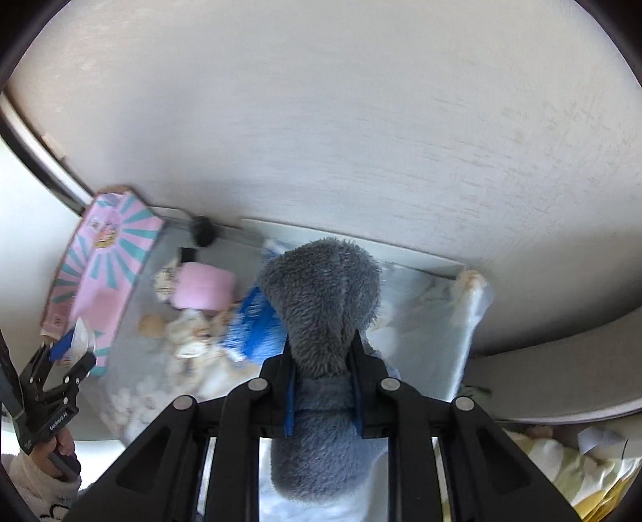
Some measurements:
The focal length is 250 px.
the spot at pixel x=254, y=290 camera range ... 9.4 in.
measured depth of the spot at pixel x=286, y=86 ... 4.5 in.
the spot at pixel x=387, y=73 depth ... 3.5 in.
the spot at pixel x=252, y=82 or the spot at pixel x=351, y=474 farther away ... The spot at pixel x=252, y=82.
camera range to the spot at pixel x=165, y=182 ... 10.4 in.
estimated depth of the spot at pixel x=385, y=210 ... 7.7 in.
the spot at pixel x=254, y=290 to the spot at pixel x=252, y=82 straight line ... 7.3 in.
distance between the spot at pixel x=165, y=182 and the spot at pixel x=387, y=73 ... 11.6 in.
